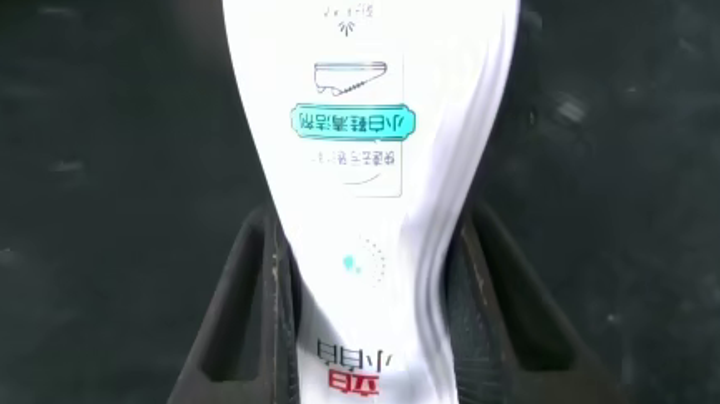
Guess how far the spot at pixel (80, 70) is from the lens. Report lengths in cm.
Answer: About 17.6 cm from the camera.
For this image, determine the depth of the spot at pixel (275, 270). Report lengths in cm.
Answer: Maybe 9.6 cm.
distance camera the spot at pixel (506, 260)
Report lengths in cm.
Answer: Its depth is about 10.0 cm.
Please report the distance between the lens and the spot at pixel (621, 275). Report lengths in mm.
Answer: 212 mm from the camera.
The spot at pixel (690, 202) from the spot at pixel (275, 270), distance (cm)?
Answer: The distance is about 17.8 cm.
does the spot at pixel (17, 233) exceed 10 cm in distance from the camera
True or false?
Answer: true
